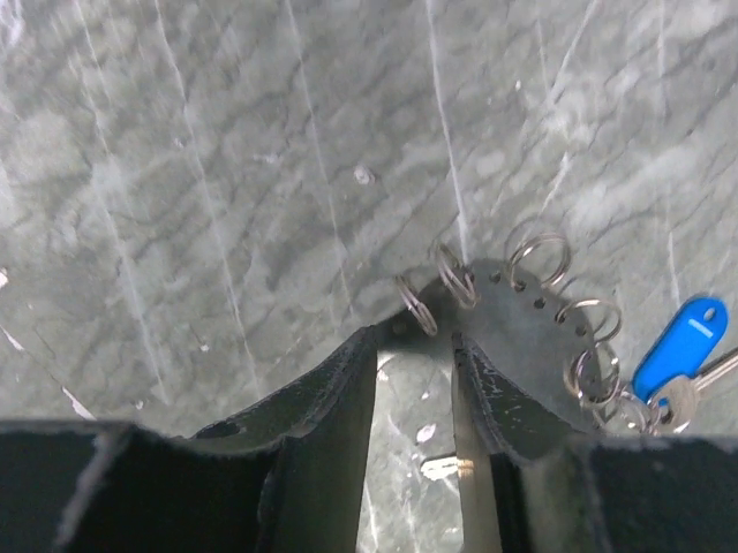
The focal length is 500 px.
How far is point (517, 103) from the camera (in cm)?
15.7
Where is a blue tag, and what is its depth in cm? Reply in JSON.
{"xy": [685, 345], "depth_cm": 19.1}
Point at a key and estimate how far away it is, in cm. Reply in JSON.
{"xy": [682, 391], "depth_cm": 19.7}
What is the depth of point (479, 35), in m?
0.150
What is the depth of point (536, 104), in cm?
15.8
